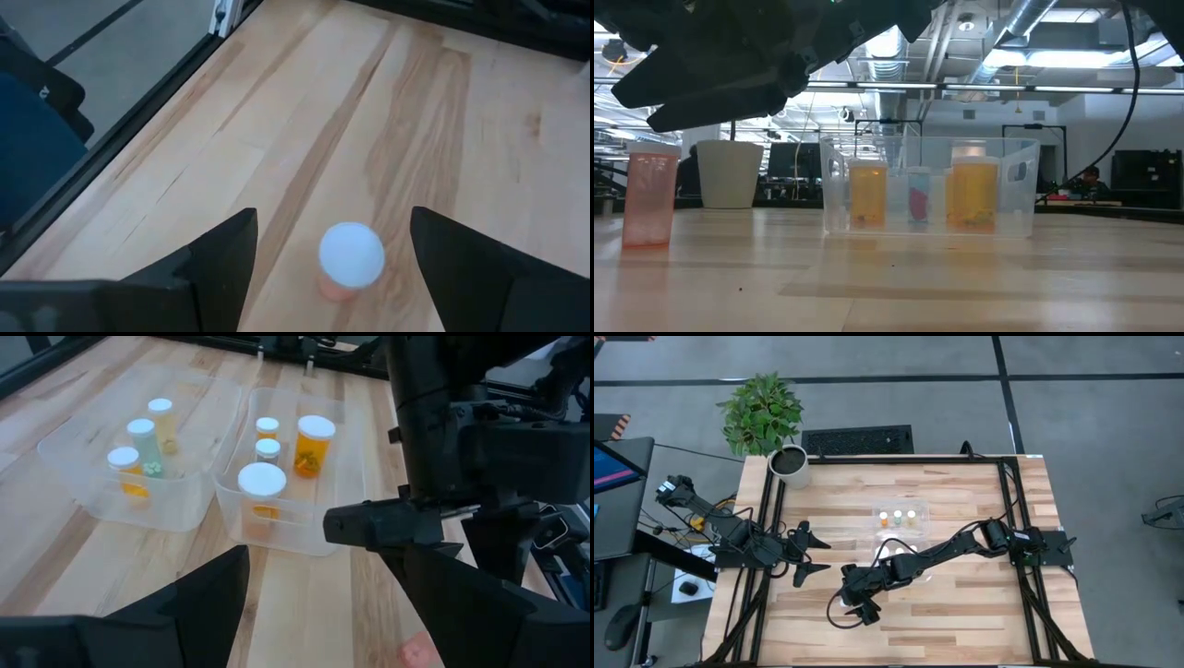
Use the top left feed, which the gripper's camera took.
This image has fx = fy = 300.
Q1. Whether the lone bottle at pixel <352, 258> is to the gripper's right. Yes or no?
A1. Yes

